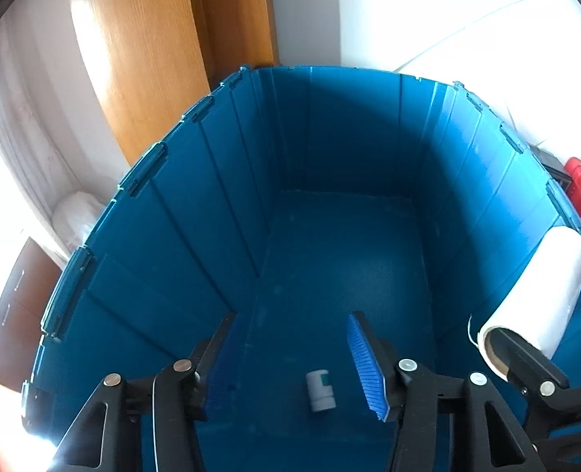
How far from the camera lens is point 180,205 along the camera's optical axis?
0.733ft

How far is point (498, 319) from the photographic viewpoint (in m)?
0.082

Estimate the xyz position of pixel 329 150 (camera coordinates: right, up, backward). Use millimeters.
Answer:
(80, 181, -500)

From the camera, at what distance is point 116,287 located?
14.4cm

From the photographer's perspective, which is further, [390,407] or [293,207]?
[293,207]

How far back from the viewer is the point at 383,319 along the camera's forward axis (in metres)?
0.381

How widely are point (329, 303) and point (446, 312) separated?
0.657 ft

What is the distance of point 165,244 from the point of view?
0.202 m

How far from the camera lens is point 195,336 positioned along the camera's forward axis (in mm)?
242

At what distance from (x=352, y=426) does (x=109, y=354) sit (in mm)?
330

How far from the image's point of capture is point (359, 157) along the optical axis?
1.637 feet

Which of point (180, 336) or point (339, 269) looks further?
point (339, 269)

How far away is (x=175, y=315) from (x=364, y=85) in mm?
461

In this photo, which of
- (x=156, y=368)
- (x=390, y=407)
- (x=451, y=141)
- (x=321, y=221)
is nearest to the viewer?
(x=390, y=407)

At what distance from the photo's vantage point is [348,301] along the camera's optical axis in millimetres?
409

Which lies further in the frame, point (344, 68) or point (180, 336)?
point (344, 68)

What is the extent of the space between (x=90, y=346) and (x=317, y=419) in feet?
1.040

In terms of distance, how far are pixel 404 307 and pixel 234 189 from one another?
0.338 m

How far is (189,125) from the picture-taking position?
0.231 metres

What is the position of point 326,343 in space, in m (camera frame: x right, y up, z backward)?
(0.057, -0.169, -0.367)

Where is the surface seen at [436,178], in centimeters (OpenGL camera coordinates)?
(28.3, 11.5, -41.9)

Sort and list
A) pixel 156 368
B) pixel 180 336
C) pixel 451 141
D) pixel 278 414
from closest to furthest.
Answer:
1. pixel 156 368
2. pixel 180 336
3. pixel 278 414
4. pixel 451 141

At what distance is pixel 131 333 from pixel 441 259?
45.1 cm
